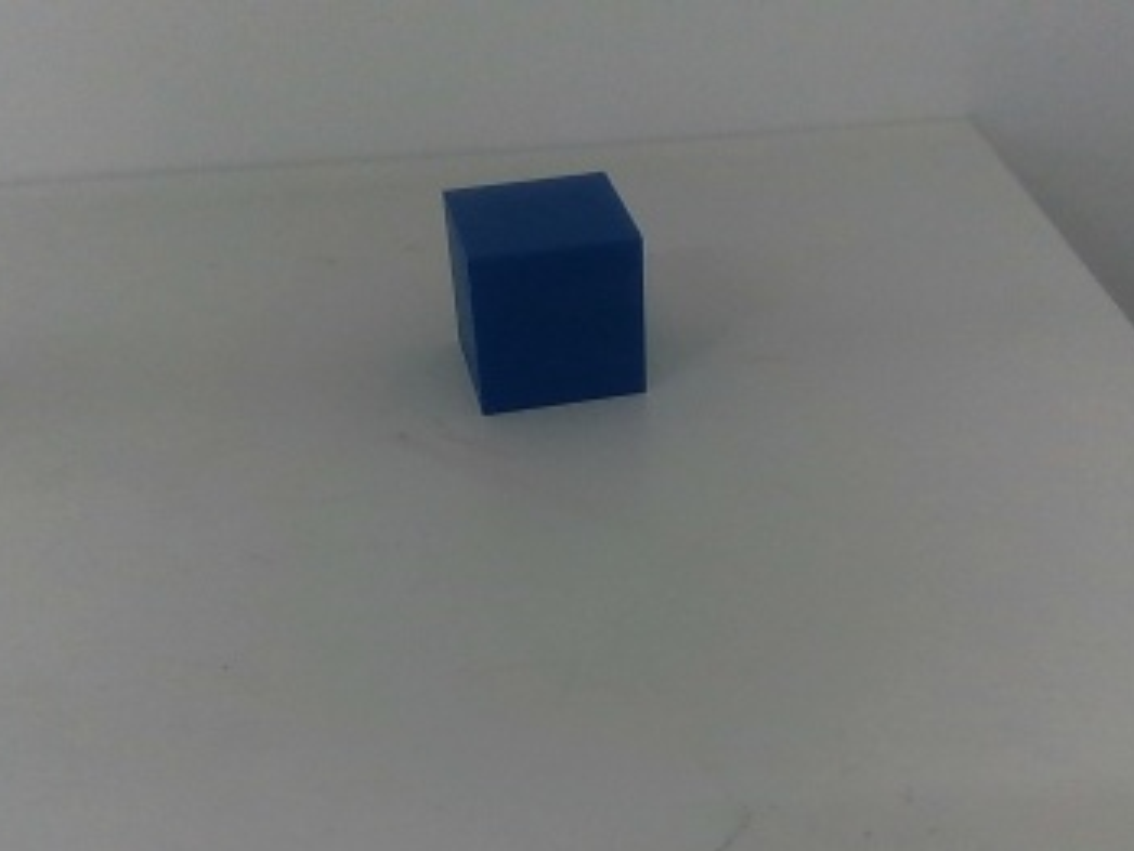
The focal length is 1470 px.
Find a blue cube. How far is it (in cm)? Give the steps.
Position in the image: (550, 280)
Endpoints: (538, 180), (563, 402)
Span in the image = √((563 - 538)² + (402 - 180)²) = 223 px
Real span ≈ 6.8 cm
Distance from the camera = focal length · real span / span in the image = 1470 · 6.8 / 223 = 44.8 cm
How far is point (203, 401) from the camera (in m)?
0.462
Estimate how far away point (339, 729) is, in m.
0.338
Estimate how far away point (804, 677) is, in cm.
34.4
